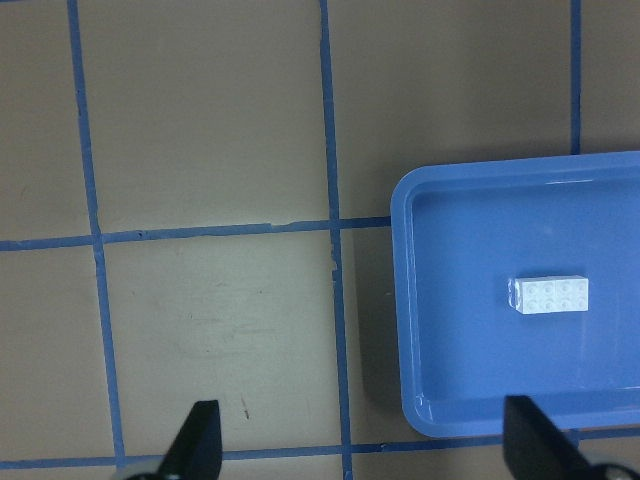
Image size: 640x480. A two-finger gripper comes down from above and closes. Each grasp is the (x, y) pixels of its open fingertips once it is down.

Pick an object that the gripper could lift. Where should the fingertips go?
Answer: [[546, 266], [546, 318]]

